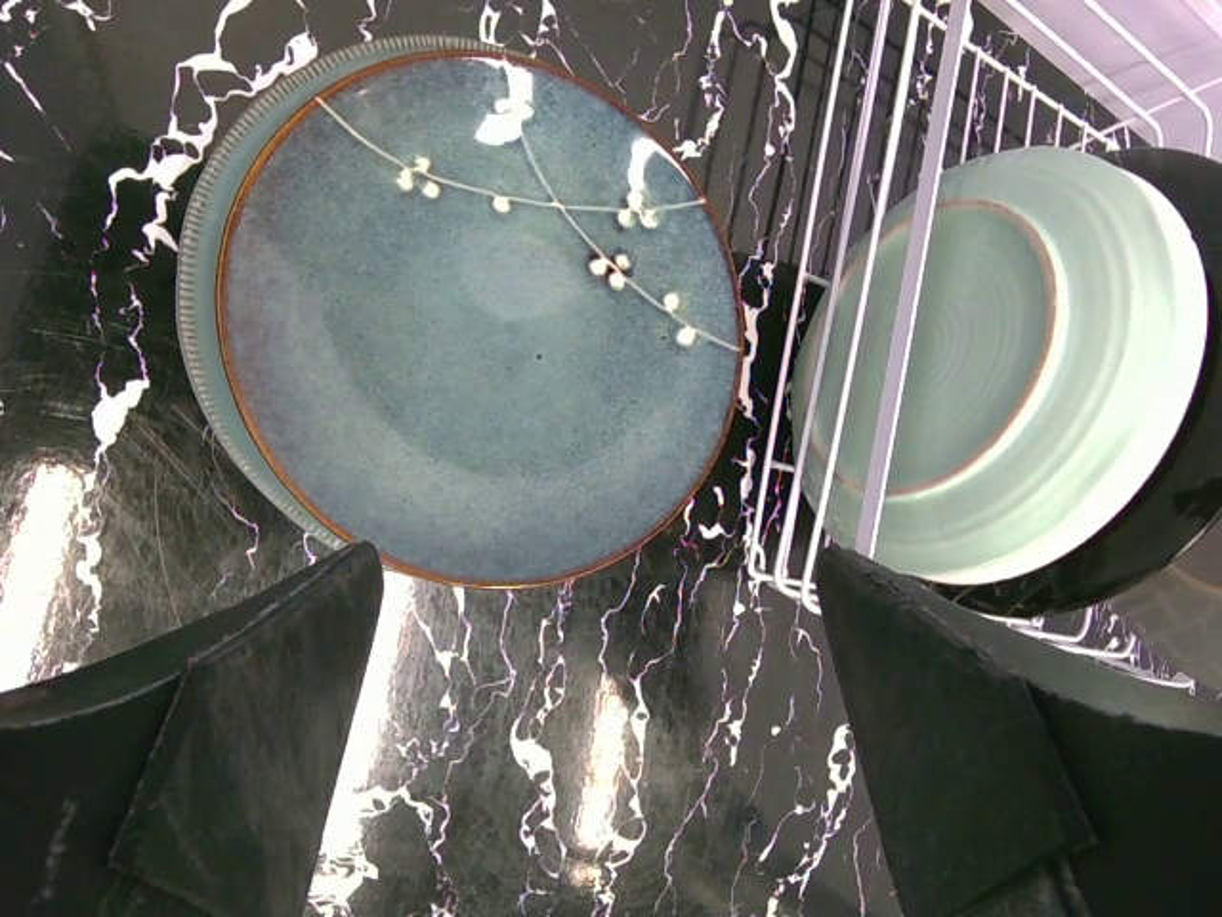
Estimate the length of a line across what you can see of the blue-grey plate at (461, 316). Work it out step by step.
Actual span: about 22.5 cm
Edge pixels: (186, 221), (733, 403)
Span in the image = sqrt((733 - 186)^2 + (403 - 221)^2) = 576 px
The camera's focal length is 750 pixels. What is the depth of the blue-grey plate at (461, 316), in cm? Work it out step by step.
Distance = focal length * actual span / span in the image = 750 * 22.5 / 576 = 29.3 cm
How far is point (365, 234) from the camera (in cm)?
28.5
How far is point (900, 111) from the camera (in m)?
0.464
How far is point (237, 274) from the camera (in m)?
0.256
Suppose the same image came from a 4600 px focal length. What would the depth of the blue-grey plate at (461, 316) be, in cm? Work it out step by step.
Distance = focal length * actual span / span in the image = 4600 * 22.5 / 576 = 179.7 cm
